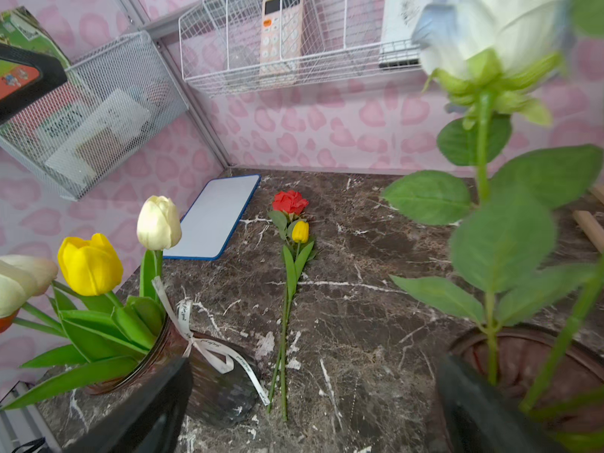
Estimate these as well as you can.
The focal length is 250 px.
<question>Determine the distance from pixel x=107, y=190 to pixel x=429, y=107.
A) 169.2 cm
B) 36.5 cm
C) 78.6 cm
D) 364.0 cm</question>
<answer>C</answer>
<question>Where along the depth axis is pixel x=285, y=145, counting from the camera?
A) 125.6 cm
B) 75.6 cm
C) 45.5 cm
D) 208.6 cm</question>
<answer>B</answer>
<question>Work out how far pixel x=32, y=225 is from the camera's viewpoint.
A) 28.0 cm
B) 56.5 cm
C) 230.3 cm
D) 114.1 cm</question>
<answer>B</answer>
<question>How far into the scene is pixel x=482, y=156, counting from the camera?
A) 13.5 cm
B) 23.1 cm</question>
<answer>A</answer>
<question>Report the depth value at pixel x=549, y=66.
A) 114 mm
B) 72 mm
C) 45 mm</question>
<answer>A</answer>
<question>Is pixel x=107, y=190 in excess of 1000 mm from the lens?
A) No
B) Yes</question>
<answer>A</answer>
